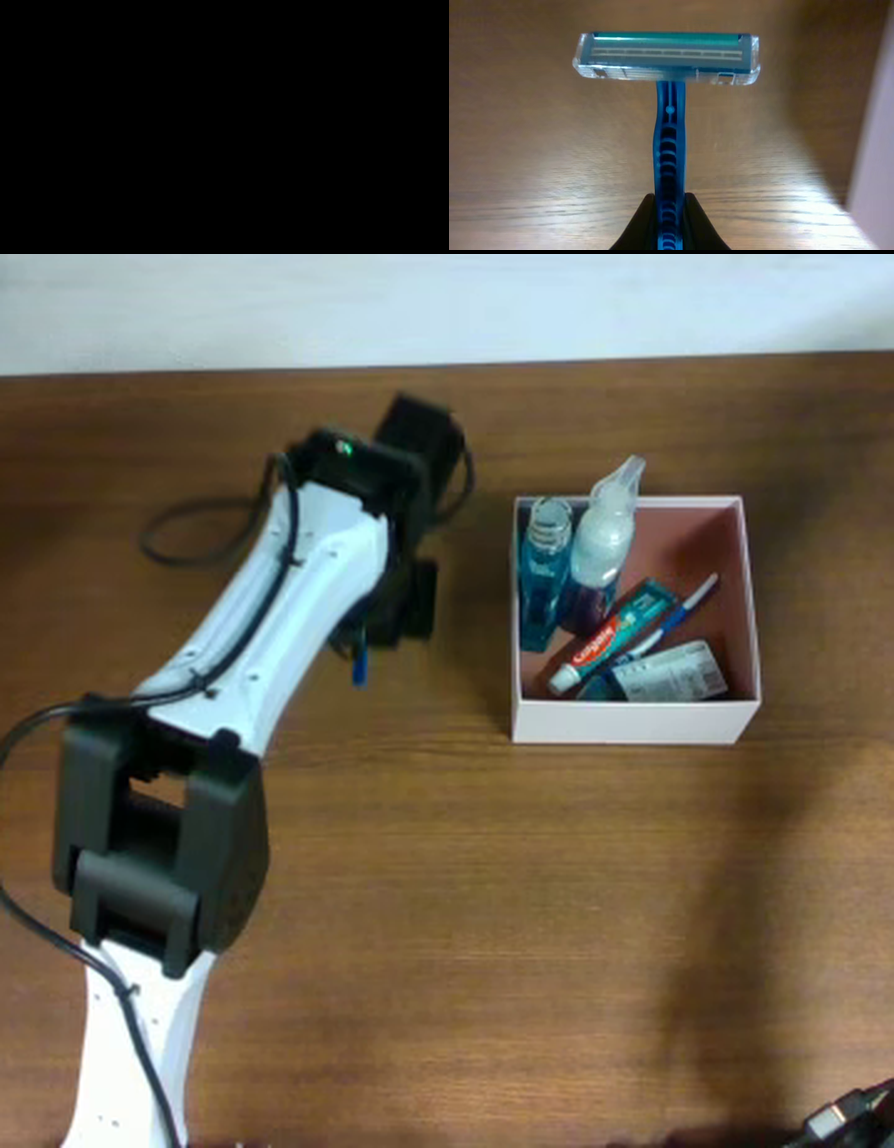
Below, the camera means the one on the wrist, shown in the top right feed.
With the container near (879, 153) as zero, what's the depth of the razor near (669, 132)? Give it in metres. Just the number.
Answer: -0.080
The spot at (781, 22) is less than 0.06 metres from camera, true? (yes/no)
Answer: No.
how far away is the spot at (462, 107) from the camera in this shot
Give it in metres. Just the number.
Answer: 0.186
